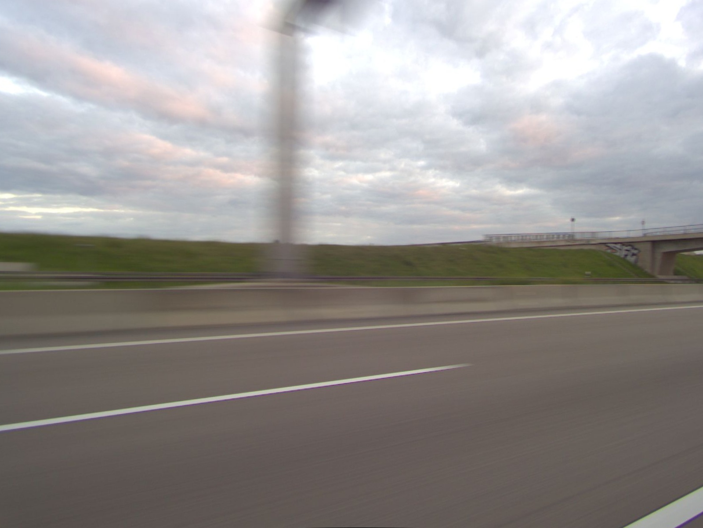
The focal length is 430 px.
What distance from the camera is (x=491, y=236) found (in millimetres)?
53004

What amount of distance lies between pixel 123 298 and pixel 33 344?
5.51 ft

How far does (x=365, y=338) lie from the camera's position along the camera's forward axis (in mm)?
8578

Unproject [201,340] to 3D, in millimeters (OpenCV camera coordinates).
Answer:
(-2751, 1347, 7997)

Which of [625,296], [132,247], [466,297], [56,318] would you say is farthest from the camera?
[132,247]

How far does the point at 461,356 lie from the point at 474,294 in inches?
262

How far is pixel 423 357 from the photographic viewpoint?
687 cm

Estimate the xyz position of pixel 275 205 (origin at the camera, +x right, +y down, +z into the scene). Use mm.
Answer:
(-1939, -1443, 11152)

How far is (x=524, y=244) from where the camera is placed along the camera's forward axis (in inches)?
2200

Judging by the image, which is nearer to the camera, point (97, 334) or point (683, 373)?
point (683, 373)

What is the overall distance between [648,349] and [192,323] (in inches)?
353

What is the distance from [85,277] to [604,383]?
2530 cm

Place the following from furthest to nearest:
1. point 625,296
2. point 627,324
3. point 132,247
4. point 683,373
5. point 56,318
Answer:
point 132,247 > point 625,296 > point 627,324 > point 56,318 > point 683,373

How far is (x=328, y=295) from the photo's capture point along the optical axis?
10.9m

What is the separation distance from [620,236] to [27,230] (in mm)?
71670

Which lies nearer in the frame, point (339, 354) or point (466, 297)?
point (339, 354)

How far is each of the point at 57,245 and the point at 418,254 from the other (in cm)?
2985

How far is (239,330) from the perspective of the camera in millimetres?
9058

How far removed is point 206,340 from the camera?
7.89 meters

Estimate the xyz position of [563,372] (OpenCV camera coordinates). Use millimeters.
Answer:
(3024, 1492, 6079)

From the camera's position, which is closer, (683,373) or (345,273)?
(683,373)

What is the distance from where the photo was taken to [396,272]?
38837mm

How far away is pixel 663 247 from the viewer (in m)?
59.9
